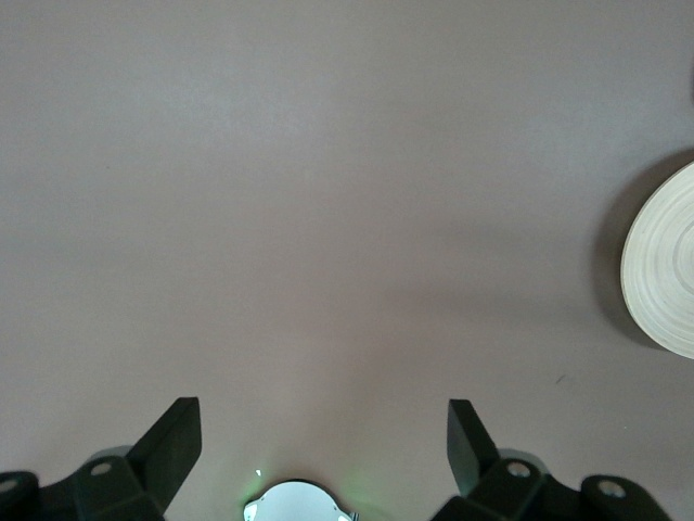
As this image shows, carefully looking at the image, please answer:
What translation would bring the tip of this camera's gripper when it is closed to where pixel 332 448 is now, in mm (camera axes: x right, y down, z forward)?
(-20, 245, 538)

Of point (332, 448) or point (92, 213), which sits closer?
point (92, 213)

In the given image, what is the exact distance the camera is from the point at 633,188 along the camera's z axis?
58.0 cm

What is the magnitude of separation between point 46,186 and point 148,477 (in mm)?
664

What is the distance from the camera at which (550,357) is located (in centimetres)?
64.6

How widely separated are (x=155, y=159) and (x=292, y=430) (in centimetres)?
47.5

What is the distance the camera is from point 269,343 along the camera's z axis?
26.04 inches

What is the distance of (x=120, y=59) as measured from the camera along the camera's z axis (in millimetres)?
570

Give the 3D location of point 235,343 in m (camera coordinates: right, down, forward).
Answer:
(-0.181, 0.124, 0.664)

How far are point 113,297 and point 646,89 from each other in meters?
0.820

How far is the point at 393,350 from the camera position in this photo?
65.4 cm

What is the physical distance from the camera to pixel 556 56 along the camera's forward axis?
1.782 feet

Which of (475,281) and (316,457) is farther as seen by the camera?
(316,457)

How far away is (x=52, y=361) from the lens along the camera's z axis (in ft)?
2.258

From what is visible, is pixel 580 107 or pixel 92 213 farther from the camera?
pixel 92 213

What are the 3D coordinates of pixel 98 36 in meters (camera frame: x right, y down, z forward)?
(-0.342, -0.310, 0.564)

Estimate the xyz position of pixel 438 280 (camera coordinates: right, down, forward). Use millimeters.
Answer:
(131, 23, 624)

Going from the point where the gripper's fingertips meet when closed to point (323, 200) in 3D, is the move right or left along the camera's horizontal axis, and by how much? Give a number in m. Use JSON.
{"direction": "left", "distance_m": 0.028}

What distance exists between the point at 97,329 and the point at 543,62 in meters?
0.766

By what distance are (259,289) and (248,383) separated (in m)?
0.163

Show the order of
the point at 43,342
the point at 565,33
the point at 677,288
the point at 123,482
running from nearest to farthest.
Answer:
1. the point at 123,482
2. the point at 565,33
3. the point at 677,288
4. the point at 43,342

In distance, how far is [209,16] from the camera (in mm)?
552

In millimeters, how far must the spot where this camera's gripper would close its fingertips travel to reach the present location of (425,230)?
471

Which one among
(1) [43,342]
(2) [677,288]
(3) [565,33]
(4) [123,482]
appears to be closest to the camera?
(4) [123,482]

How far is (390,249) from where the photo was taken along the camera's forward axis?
61.5cm

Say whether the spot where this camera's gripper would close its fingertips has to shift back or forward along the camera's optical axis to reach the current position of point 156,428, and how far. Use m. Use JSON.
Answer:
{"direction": "back", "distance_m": 0.038}

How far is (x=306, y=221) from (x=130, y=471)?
51.9 cm
